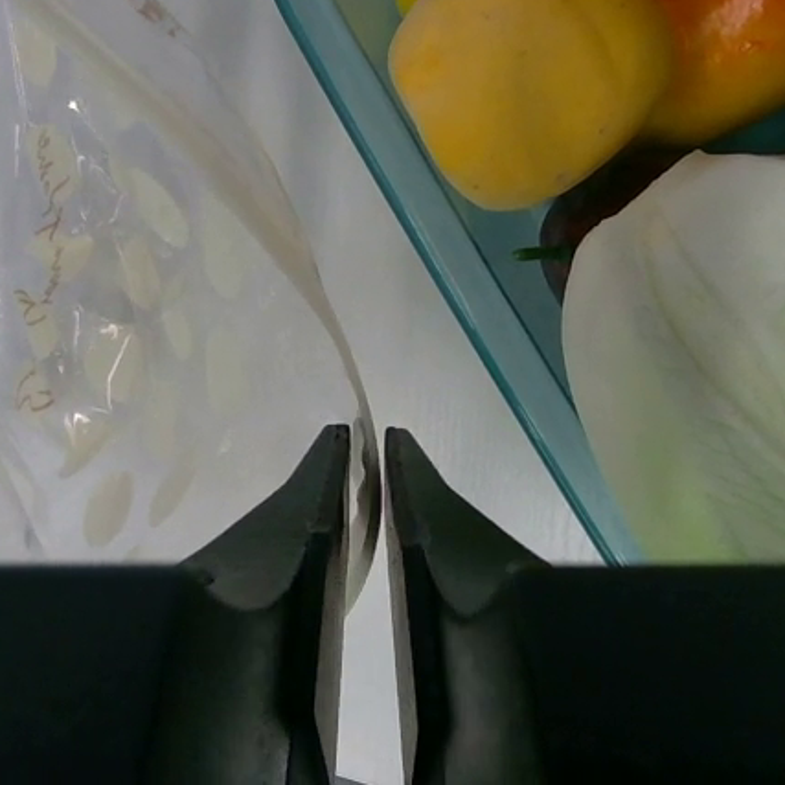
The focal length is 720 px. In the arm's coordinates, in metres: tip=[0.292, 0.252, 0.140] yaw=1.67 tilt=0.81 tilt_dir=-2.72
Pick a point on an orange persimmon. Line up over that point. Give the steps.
Orange persimmon: at (773, 8)
Going straight down, the gripper lands at: (476, 365)
Offset right in the picture ≈ 0.083 m
Offset up in the picture ≈ 0.099 m
Picture right, in the arm's axes = (cos(yaw), sin(yaw)) = (cos(1.67), sin(1.67)) = (-0.099, 0.995)
Picture up, in the arm's axes = (-sin(yaw), cos(yaw)) = (-0.995, -0.099)
Move = offset right · picture right + offset up · picture up = 0.083 · (-0.099, 0.995) + 0.099 · (-0.995, -0.099) = (-0.107, 0.073) m
Goal = tip + move = (0.292, 0.252) + (-0.107, 0.073) = (0.185, 0.325) m
Distance to move = √((-0.107)² + 0.073²) = 0.130 m
Lined up before moving (within 0.02 m)? 0.130 ≥ 0.02, so no
